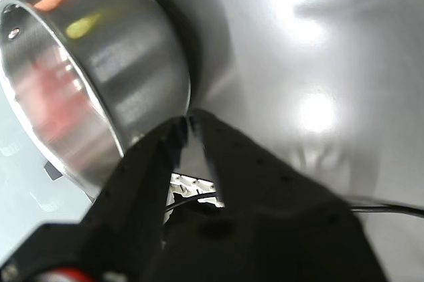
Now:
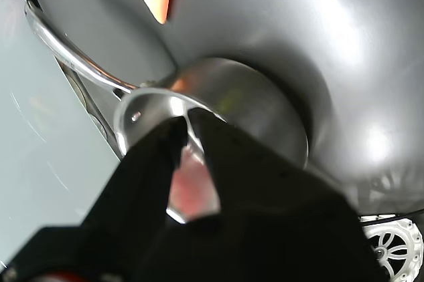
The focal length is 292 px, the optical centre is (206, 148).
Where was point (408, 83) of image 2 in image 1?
[347, 28]
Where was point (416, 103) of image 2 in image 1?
[355, 61]
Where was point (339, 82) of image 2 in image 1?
[241, 8]
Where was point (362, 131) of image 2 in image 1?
[267, 81]
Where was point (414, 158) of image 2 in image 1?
[340, 137]
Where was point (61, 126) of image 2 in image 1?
out of view
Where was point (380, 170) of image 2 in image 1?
[288, 141]
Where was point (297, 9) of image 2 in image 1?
out of view
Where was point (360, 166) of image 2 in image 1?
[260, 129]
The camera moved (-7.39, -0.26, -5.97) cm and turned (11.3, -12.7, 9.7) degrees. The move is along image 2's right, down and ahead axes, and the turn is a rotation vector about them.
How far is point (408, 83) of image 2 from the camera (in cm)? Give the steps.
Same point in image 1: (347, 28)
Lens distortion: too large to triangulate
Depth ≈ 19.4 cm
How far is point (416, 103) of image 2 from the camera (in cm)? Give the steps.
Same point in image 1: (355, 61)
Lens distortion: too large to triangulate
Depth ≈ 19.9 cm
